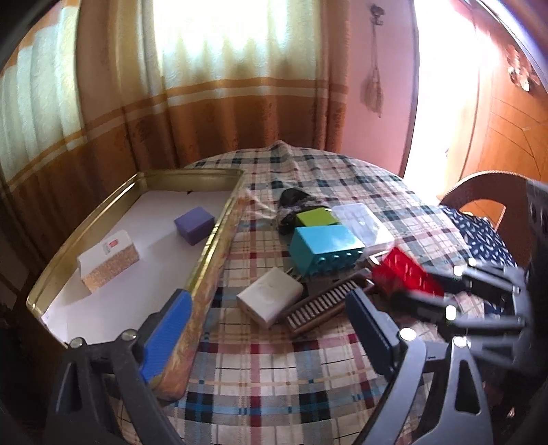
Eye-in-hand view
point-to-point distance the surface at <416, 265>–the teal brick seen at <325, 248> (cm): 8.1
the green block seen at <317, 217> ↔ the gold tin tray seen at <212, 246> distance (cm): 12.0
the small patterned box seen at <108, 260> depth from viewpoint (cm): 17.7
dist the wooden comb seen at <322, 308> to the small patterned box seen at <108, 260> (cm): 22.1
farther one between the purple block seen at <194, 225> and the gold tin tray seen at <212, 246>: purple block
the surface at <402, 248> camera distance (cm): 22.5
viewer distance to the wooden comb seen at <322, 308> (cm): 16.4
the white charger seen at <271, 301> depth (from camera) (cm): 16.3
